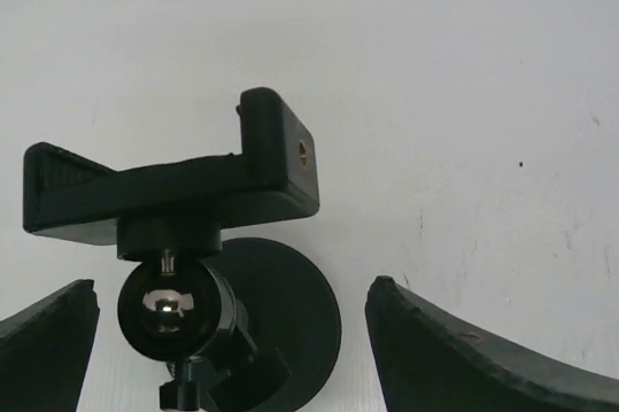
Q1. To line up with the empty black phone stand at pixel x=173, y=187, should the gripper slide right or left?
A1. Left.

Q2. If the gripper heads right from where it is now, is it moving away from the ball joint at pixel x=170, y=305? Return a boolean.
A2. True

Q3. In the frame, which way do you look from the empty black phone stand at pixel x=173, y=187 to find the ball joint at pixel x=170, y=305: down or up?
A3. Down.

